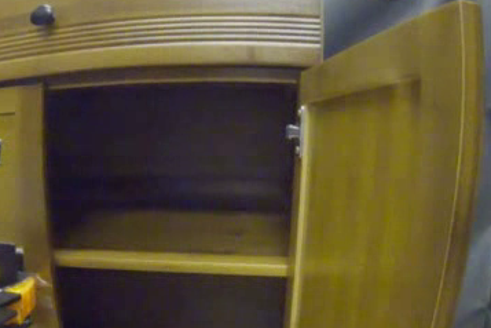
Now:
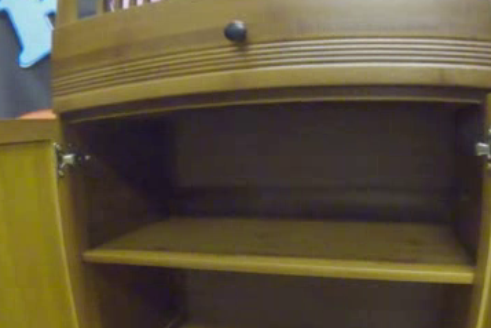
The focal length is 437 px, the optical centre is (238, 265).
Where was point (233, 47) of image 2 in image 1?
[40, 32]
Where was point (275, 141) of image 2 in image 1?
[108, 130]
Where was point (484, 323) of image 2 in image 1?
[298, 316]
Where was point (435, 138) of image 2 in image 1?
[273, 126]
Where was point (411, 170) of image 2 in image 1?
[247, 158]
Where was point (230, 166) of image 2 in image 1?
[63, 156]
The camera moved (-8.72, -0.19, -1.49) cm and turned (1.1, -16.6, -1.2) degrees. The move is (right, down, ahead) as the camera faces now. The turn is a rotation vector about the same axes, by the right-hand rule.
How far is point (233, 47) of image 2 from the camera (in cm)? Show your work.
In image 1: (40, 32)
Lens distortion: too large to triangulate
Depth: about 45.0 cm
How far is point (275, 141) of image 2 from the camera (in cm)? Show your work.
In image 1: (108, 130)
Lens distortion: too large to triangulate
Depth: about 87.2 cm
